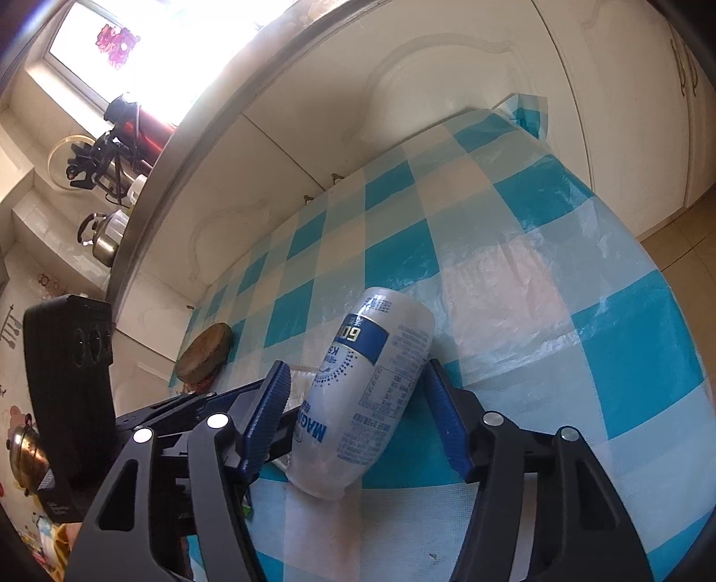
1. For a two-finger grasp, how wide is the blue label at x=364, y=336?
0.5 inches
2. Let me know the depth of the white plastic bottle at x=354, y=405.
3.9 inches
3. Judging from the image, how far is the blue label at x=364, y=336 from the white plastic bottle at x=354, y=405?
1.1 inches
